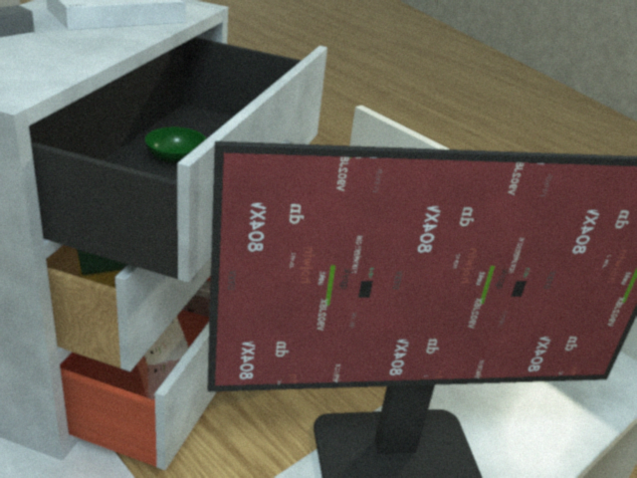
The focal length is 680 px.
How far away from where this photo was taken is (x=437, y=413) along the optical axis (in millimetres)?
1022

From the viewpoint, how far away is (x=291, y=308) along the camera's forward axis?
0.766 metres

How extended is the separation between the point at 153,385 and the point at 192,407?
7.2 centimetres

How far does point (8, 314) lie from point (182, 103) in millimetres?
443

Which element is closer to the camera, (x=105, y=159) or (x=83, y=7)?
(x=83, y=7)

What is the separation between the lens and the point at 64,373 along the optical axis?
33.43 inches

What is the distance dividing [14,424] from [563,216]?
2.385 ft

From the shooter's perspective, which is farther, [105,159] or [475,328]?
[105,159]

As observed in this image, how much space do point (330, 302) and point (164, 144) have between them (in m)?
0.343

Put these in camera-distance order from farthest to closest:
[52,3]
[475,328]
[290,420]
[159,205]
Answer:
[290,420]
[52,3]
[475,328]
[159,205]

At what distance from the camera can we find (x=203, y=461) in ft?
3.008

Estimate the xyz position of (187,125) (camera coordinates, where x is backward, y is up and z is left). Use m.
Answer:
(-1.013, 0.167, 0.194)

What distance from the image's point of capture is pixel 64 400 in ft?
2.869

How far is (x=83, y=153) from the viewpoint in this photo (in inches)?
33.47

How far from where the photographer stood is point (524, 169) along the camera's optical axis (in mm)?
709

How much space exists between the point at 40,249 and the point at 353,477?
0.494 metres

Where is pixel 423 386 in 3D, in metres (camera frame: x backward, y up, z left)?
(-0.884, -0.191, -0.136)

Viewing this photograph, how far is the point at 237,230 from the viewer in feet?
2.293

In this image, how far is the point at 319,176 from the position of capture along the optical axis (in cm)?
67.8

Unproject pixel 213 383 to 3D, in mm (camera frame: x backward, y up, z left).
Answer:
(-813, -172, 125)

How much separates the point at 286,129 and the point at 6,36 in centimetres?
34.9

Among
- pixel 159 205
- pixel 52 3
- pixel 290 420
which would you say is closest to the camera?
pixel 159 205
